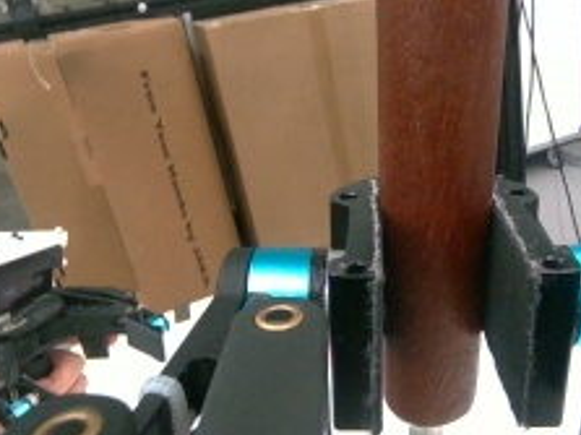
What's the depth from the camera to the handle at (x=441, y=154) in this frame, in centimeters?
roughly 8.6 centimeters
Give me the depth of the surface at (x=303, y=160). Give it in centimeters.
roughly 212.4 centimeters
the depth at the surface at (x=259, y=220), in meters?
roughly 2.162 meters
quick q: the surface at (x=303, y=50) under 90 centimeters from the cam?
no
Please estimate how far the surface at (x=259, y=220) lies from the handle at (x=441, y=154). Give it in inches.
roughly 81.9 inches
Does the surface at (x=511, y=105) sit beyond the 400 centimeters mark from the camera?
no
